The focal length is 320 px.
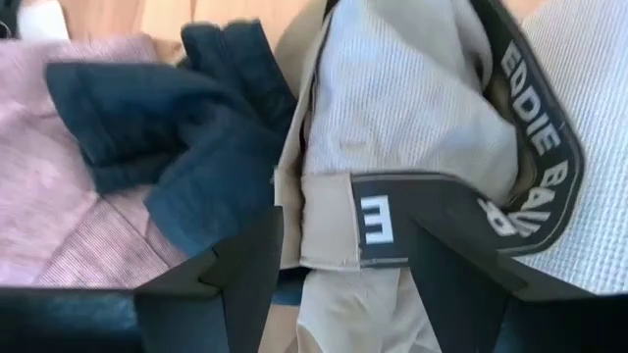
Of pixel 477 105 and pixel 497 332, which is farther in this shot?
pixel 477 105

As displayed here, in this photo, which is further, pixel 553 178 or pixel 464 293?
pixel 553 178

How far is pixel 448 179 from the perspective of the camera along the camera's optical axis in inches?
6.45

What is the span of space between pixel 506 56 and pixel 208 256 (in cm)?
22.7

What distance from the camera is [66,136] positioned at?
20.8 centimetres

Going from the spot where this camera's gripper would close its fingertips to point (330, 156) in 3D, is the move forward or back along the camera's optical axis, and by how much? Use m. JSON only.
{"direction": "forward", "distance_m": 0.055}

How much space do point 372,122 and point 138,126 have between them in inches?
6.02

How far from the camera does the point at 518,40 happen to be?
0.650ft

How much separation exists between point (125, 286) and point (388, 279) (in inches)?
6.16

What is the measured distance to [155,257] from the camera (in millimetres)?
208

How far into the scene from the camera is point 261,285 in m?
0.083

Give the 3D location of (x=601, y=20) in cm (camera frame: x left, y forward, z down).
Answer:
(-19.8, 21.8, -10.8)

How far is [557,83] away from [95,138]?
326 millimetres

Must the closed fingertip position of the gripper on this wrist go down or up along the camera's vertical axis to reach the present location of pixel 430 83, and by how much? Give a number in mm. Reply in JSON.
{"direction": "up", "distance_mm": 65}

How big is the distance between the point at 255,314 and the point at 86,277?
6.40 inches

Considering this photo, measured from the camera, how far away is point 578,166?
17.2 cm

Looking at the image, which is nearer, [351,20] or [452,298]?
[452,298]

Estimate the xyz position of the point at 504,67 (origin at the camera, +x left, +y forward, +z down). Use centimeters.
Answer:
(-12.9, 21.3, -7.4)

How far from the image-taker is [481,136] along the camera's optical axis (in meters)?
0.167

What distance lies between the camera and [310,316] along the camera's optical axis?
6.72 inches

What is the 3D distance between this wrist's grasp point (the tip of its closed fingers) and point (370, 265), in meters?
0.052

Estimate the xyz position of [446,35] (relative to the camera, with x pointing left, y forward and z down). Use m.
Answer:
(-0.080, 0.191, -0.085)

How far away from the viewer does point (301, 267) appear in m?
0.178

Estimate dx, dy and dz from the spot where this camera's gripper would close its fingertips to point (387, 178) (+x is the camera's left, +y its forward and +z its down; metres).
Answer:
(-0.026, 0.049, -0.018)

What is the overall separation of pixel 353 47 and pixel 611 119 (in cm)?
15.4
